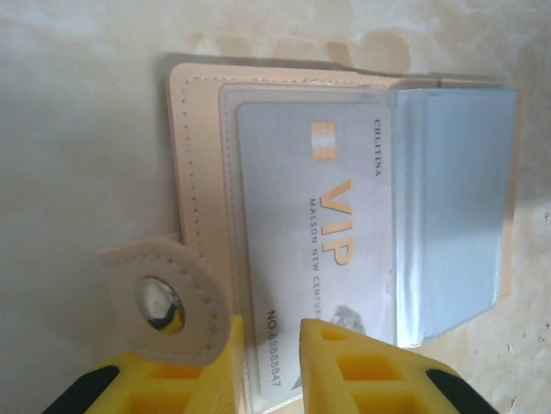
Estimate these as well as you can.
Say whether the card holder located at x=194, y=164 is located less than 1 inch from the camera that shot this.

no

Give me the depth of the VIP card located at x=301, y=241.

3.9 inches

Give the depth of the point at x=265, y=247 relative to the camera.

3.7 inches

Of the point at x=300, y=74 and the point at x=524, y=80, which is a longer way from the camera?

the point at x=524, y=80

